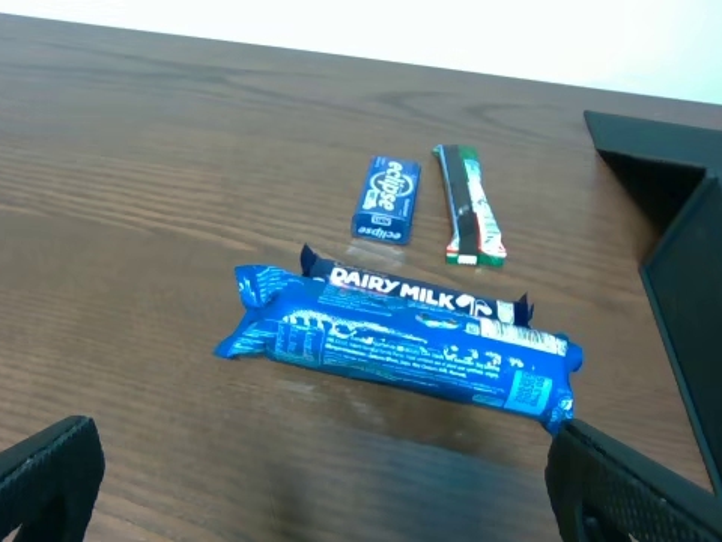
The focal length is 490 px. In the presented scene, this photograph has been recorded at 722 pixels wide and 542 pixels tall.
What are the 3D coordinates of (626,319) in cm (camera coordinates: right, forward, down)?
(16.7, 32.1, 3.1)

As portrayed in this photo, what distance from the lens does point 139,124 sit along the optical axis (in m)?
0.436

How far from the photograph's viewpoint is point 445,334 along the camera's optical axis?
0.243 meters

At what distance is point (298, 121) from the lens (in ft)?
1.521

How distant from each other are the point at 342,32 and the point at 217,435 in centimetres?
50.1

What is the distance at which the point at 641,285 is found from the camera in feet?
1.131

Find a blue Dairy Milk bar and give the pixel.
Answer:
[438,297]

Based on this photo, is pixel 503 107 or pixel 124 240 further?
pixel 503 107

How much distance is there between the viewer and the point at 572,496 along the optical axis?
3.53 inches

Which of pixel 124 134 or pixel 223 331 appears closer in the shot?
pixel 223 331

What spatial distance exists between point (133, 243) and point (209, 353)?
11.2cm

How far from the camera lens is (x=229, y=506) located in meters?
0.213

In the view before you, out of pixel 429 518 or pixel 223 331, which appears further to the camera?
pixel 223 331

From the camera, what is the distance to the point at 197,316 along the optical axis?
0.286 m

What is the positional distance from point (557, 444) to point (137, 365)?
0.228 metres

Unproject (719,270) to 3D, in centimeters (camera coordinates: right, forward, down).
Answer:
(18.6, 26.9, 0.0)

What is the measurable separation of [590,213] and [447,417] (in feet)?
0.764

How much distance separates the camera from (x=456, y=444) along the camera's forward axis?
246mm
